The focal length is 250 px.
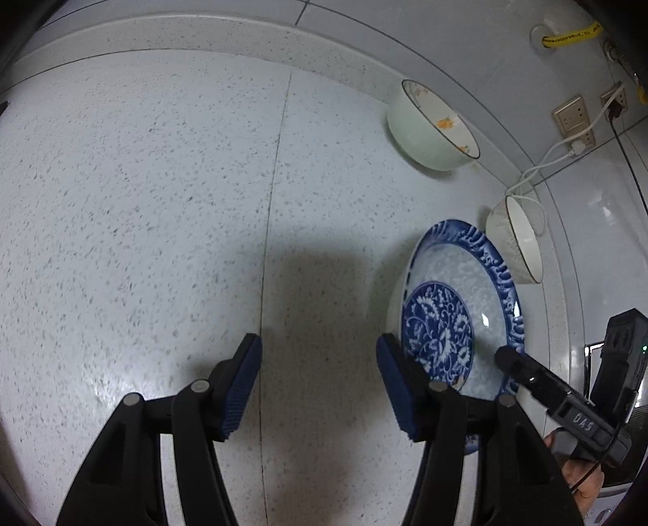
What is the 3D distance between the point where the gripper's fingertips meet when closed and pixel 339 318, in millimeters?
24

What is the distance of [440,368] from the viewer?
16.0 centimetres

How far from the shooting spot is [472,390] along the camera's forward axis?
0.16 meters

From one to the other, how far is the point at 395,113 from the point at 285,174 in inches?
5.34

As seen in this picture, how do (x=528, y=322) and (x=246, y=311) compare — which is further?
(x=528, y=322)

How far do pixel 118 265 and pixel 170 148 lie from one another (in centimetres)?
8.7

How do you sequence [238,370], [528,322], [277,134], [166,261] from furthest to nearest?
[528,322], [277,134], [166,261], [238,370]

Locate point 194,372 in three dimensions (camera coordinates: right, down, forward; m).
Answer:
(-0.064, 0.051, 0.107)

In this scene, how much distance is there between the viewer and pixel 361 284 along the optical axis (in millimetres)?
164

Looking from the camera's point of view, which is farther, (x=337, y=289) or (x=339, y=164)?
(x=339, y=164)

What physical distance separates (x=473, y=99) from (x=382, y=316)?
0.34m

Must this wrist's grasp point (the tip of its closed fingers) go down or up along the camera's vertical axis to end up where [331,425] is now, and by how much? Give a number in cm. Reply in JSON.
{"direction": "down", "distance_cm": 5.6}

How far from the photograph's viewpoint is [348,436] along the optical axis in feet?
0.42

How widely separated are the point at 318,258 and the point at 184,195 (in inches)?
3.70

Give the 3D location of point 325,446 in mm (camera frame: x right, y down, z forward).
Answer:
(3, 102, 121)

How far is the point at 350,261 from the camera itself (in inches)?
6.52

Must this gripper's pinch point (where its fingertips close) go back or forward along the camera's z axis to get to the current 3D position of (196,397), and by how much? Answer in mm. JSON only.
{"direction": "back", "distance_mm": 64}

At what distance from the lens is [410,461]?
137mm

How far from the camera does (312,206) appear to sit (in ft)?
0.54

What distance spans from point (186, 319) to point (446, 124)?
32.9 cm

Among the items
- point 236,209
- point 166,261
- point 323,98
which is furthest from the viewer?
point 323,98

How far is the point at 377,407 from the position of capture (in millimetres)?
142

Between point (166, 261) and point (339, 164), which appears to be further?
point (339, 164)

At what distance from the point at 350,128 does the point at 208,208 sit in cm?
15.9

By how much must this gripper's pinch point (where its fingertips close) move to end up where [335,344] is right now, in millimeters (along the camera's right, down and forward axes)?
(9, 9, 14)

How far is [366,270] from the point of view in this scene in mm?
169

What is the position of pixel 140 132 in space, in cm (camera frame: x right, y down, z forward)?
(-13.1, -10.2, 12.5)
